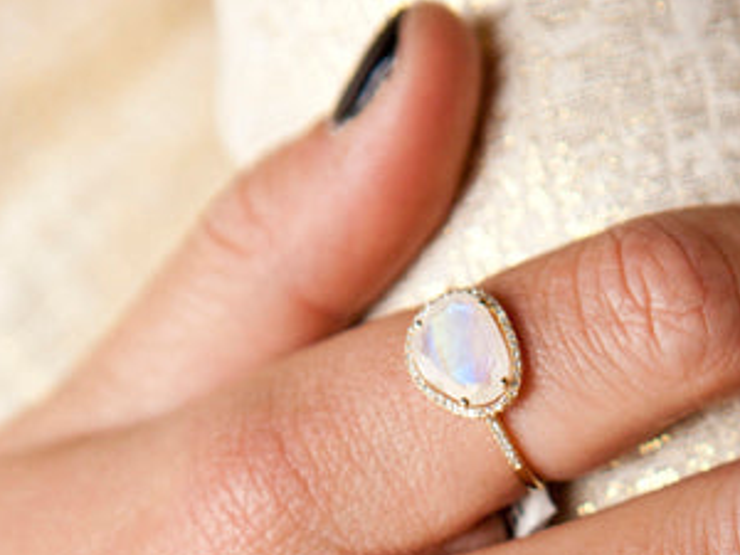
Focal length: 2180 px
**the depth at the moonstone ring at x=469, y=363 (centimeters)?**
Somewhere near 19.4 cm.

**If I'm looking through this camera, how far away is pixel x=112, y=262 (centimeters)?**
The depth is 26.3 cm.

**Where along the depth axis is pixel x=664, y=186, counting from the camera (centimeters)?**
The depth is 20.1 cm.

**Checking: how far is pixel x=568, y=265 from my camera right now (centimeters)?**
About 19.6 cm from the camera.

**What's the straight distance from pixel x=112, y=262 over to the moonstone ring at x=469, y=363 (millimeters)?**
87 mm or so.

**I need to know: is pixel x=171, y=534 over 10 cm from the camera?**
yes

